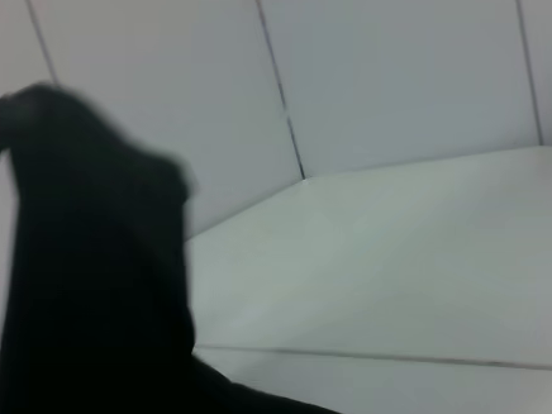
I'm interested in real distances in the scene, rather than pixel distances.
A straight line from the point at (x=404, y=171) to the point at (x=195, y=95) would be 12.9 in long.
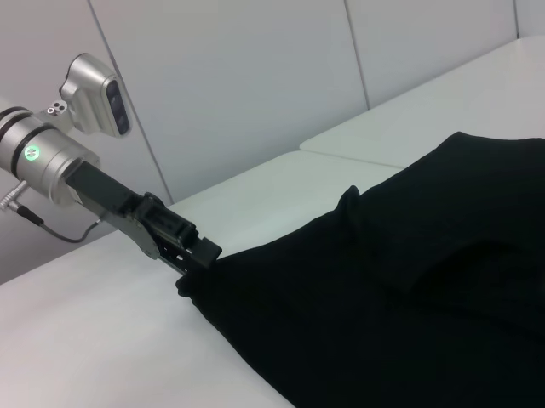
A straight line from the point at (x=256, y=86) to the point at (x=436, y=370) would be 25.0 in long.
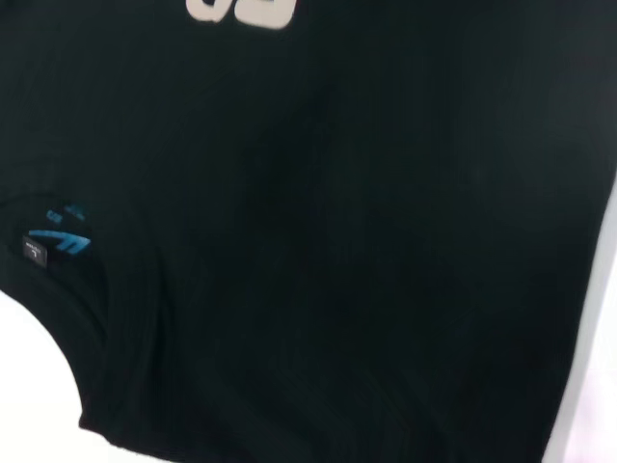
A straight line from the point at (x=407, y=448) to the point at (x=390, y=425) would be 0.4 in long.
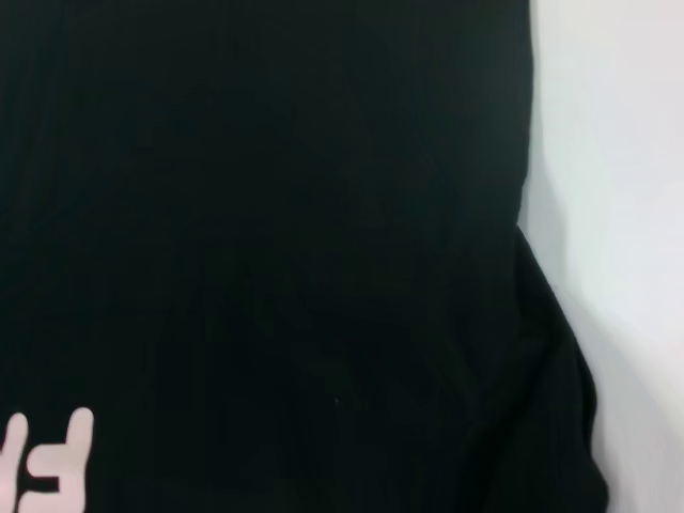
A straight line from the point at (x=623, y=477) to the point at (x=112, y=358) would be 8.2 in long.
